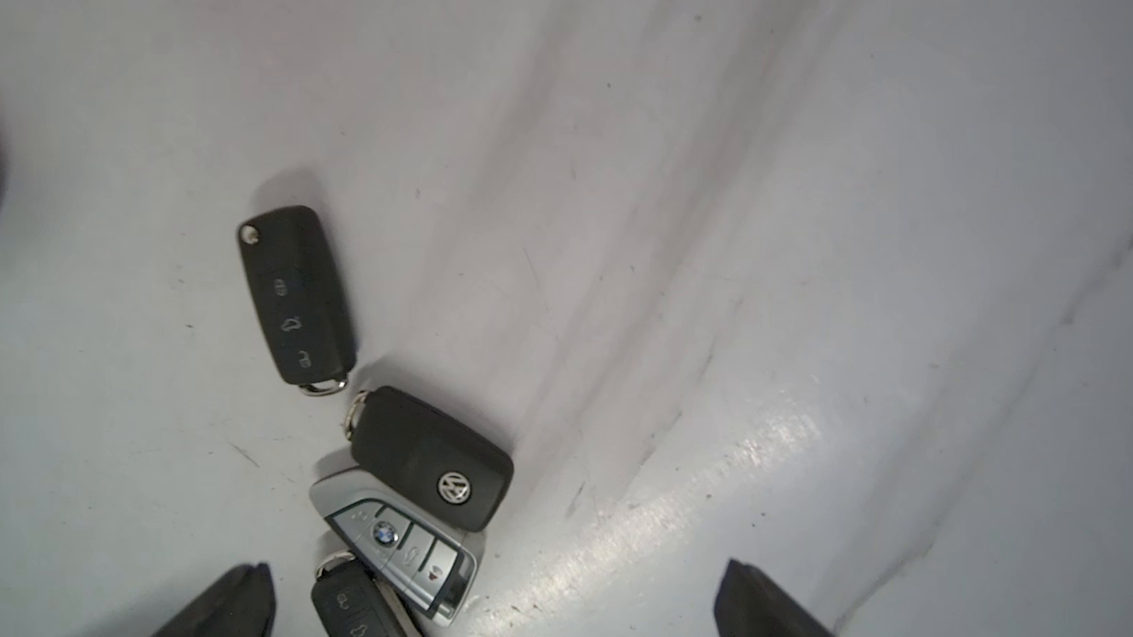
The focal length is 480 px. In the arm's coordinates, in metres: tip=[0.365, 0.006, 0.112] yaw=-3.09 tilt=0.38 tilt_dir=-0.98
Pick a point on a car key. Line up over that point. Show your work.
Car key: at (284, 245)
Spot straight below the gripper: (548, 426)
Offset right in the image ~ -0.095 m
Offset up in the image ~ 0.064 m
Image right, in the arm's axes = (cos(yaw), sin(yaw)) = (cos(-3.09), sin(-3.09)) = (-0.999, -0.052)
Image up, in the arm's axes = (-sin(yaw), cos(yaw)) = (0.052, -0.999)
Move = offset right * image right + offset up * image up = -0.095 * (-0.999, -0.052) + 0.064 * (0.052, -0.999) = (0.098, -0.059) m
New position = tip + move = (0.365, 0.006) + (0.098, -0.059) = (0.463, -0.053) m
Length of the move = sqrt(0.098**2 + (-0.059)**2) = 0.114 m
Lined up already (within 0.02 m)? 0.114 >= 0.02, so no
